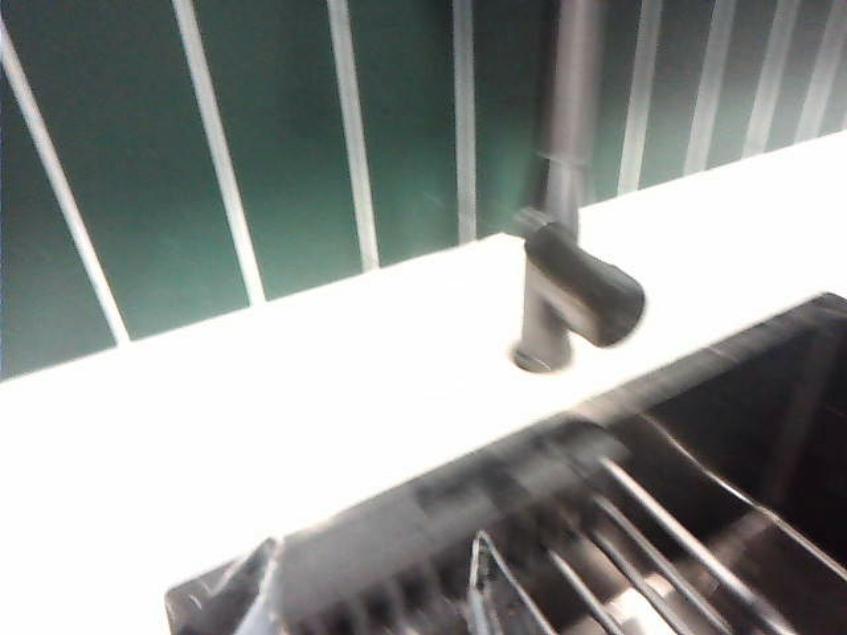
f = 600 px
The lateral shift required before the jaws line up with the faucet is 86 millimeters right.
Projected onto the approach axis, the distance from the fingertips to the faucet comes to 230 millimeters.
